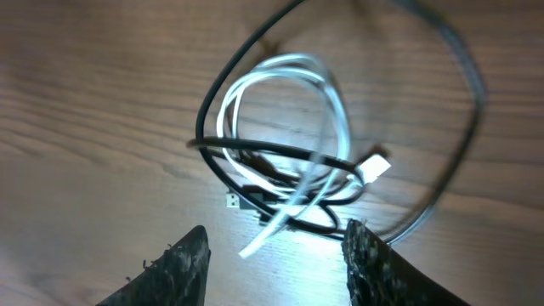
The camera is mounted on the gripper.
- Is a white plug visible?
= yes
